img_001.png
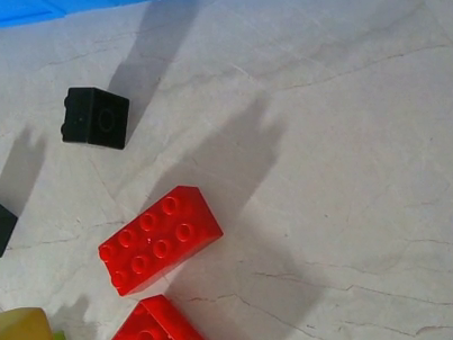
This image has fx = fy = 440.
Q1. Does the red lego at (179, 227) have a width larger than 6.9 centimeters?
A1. no

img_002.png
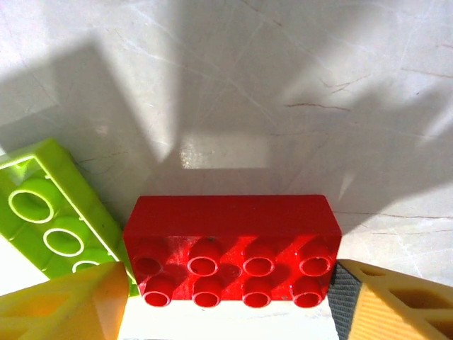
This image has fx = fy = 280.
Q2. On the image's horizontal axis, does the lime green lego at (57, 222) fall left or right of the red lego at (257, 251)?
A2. left

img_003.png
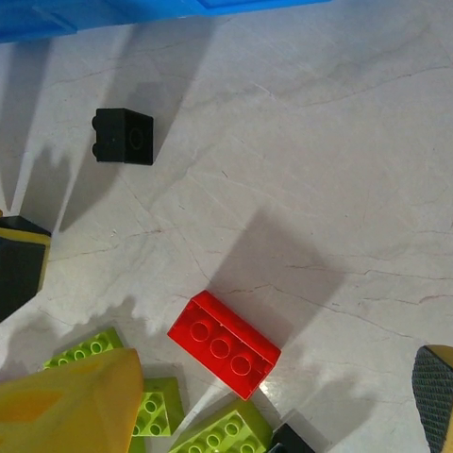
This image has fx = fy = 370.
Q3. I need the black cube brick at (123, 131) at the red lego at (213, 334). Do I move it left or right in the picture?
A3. right

